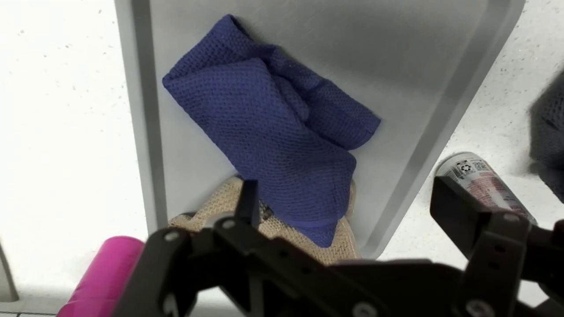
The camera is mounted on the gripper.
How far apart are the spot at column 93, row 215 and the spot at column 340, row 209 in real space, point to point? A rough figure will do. I'd say 29 cm.
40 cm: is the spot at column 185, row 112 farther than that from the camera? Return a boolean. False
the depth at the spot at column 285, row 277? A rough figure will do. Approximately 8 cm.
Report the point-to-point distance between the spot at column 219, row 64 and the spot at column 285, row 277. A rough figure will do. ~21 cm
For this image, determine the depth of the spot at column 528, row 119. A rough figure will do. About 34 cm.
